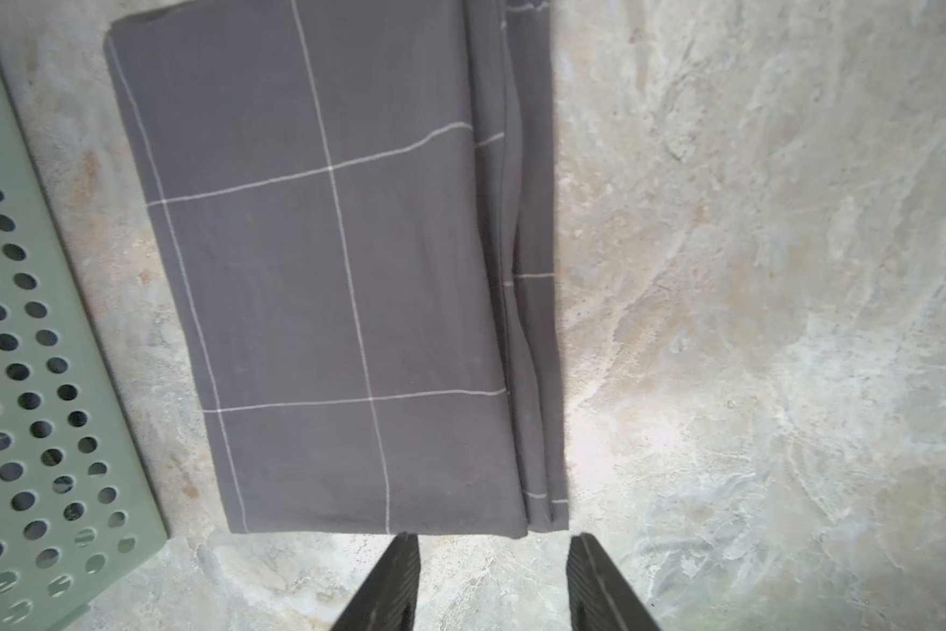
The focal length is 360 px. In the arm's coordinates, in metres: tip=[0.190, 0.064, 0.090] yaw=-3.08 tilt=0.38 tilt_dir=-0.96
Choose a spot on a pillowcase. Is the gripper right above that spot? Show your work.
Pillowcase: at (337, 281)
Spot straight below the gripper: (534, 422)
Gap right in the picture ~ -0.097 m
Gap up in the picture ~ 0.062 m
Picture right, in the arm's axes = (cos(yaw), sin(yaw)) = (cos(-3.08), sin(-3.08)) = (-0.998, -0.062)
Picture up, in the arm's axes = (-sin(yaw), cos(yaw)) = (0.062, -0.998)
Move = gap right * picture right + gap up * picture up = -0.097 * (-0.998, -0.062) + 0.062 * (0.062, -0.998) = (0.101, -0.056) m
Goal = tip + move = (0.190, 0.064) + (0.101, -0.056) = (0.291, 0.008) m
Length of the move = sqrt(0.101**2 + (-0.056)**2) = 0.115 m
Lined up (within 0.02 m)? 0.115 >= 0.02, so no
